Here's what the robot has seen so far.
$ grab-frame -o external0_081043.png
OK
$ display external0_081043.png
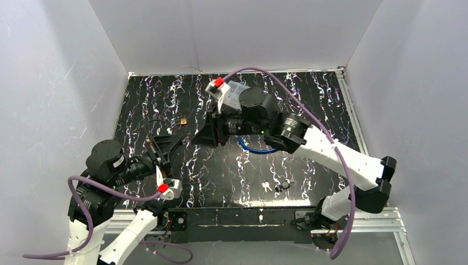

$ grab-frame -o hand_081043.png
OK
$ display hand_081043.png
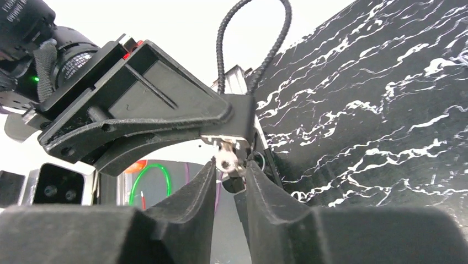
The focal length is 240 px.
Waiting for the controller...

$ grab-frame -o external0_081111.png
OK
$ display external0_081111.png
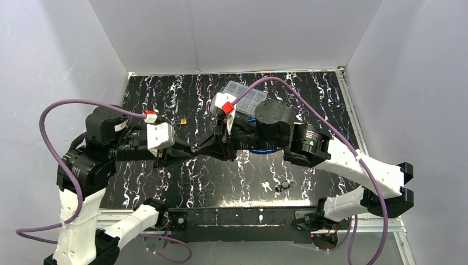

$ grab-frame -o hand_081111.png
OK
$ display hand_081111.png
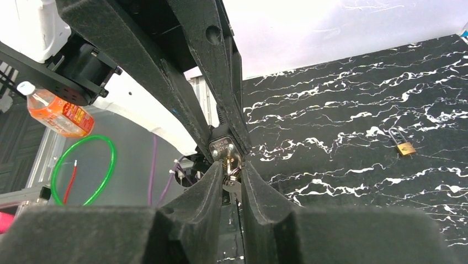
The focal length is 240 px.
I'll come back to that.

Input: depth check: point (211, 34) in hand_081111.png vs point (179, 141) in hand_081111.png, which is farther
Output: point (179, 141) in hand_081111.png
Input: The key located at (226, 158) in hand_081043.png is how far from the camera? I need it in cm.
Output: about 14.9 cm
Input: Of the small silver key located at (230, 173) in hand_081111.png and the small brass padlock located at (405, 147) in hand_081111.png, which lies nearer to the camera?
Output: the small silver key
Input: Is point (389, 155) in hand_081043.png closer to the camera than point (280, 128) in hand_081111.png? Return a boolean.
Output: true
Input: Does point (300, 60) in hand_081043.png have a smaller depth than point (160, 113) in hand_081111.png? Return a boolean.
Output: false
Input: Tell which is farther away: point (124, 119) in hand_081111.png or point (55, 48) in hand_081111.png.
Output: point (124, 119) in hand_081111.png
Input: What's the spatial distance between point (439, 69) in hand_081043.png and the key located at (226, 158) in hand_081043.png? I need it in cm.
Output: about 48.6 cm
